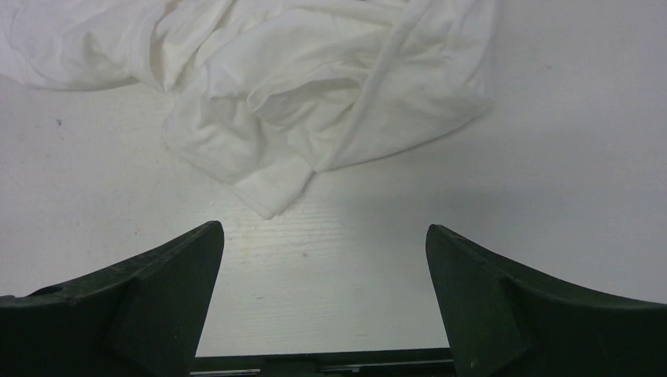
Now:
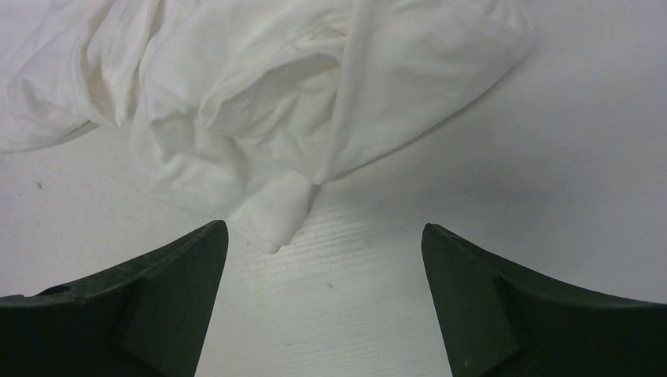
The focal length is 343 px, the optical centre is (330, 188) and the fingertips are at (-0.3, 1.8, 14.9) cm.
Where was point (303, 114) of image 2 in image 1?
[319, 115]
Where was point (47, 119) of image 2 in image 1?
[95, 69]
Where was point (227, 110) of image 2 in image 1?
[270, 102]
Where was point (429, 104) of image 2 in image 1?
[414, 130]
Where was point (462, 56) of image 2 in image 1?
[444, 104]
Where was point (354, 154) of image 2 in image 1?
[351, 154]
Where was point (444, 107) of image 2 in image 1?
[423, 135]
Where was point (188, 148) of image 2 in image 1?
[228, 122]
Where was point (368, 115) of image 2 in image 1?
[369, 128]
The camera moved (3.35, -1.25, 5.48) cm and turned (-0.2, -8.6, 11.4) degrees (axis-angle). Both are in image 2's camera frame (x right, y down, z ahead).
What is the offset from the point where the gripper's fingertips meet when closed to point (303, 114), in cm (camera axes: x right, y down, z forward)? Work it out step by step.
In image 1: (319, 115)
Lens distortion: small
With the camera's turn undone = (319, 115) rotated by (0.2, 8.6, -11.4) degrees = (356, 112)
Disparity in x = 356 − 303 = 53 px
Pixels from centre = 356 − 330 = 26 px
Depth = (focal length × move right − pixels from centre × move ahead) ÷ disparity = (343 × 3.35 − 26 × 5.48) ÷ 53 = (1149.05 − 142.48) ÷ 53 = 1006.57 ÷ 53 = 19.0 cm
Right of the camera = (x − centre x) × depth ÷ focal length = (303 − 330) × 19.0 ÷ 343 = -1.5 cm
Down from the camera = (y − centre y) × depth ÷ focal length = (114 − 188) × 19.0 ÷ 343 = -4.1 cm
From the fingertips = (right, down, depth) − fingertips = (-1.5, -4.1, 19.0) − (-0.3, 1.8, 14.9) = (-1.2, -5.9, 4.1) cm
If I closed now, would that point be between the fingertips? no
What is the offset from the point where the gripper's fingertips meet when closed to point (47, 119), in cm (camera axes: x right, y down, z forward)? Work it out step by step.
In image 1: (95, 69)
Lens distortion: small
With the camera's turn undone = (95, 69) rotated by (0.2, 8.6, -11.4) degrees = (147, 118)
Disparity in x = 147 − 47 = 100 px
Pixels from centre = 147 − 330 = -183 px
Depth = (focal length × move right − pixels from centre × move ahead) ÷ disparity = (343 × 3.35 − (-183) × 5.48) ÷ 100 = (1149.05 − (-1002.84)) ÷ 100 = 2151.89 ÷ 100 = 21.5 cm
Right of the camera ≈ -18.1 cm
Down from the camera ≈ -4.4 cm
From the fingertips = (right, down, depth) − fingertips = (-18.1, -4.4, 21.5) − (-0.3, 1.8, 14.9) = (-17.8, -6.2, 6.6) cm
If I closed now, would that point be between the fingertips? no
